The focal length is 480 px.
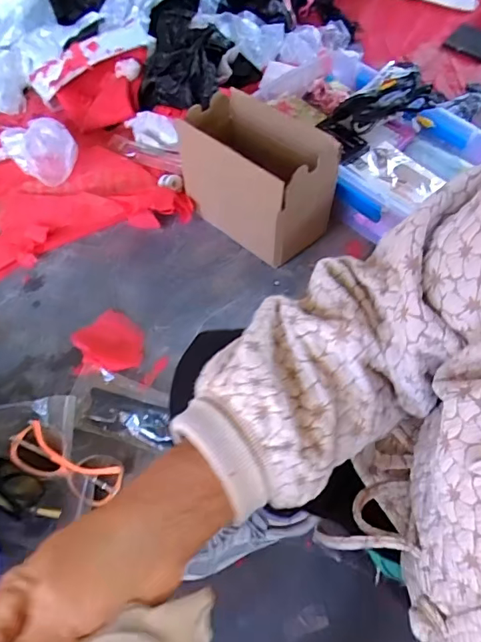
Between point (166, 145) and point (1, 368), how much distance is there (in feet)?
1.521

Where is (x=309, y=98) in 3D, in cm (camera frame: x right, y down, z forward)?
(11.8, -38.3, 80.0)

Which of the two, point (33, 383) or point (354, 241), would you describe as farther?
point (354, 241)

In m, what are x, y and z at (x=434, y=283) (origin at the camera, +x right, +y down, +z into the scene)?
(0.108, -0.021, 0.265)

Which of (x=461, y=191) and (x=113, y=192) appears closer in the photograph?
(x=461, y=191)

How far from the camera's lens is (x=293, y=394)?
11.75 inches

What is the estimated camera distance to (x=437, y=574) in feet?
0.842

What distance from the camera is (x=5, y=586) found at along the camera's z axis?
236 mm

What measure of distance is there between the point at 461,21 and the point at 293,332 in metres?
1.232

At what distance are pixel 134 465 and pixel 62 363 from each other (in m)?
0.178

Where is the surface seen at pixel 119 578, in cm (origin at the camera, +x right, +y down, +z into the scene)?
(-5.7, 12.0, 23.3)

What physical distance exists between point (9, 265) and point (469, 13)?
4.092ft

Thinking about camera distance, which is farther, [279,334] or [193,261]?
[193,261]

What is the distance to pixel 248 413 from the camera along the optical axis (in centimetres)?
28.1

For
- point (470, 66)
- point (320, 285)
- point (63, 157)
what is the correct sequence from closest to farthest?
point (320, 285) < point (63, 157) < point (470, 66)

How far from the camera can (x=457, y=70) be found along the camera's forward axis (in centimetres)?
103.9

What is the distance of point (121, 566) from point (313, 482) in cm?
11.2

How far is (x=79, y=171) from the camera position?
2.619 ft

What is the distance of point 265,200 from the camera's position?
2.028ft

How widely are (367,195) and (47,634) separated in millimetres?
620

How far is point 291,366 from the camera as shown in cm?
30.6

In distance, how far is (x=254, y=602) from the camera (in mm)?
692

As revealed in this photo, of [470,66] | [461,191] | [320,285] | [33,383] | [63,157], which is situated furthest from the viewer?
[470,66]
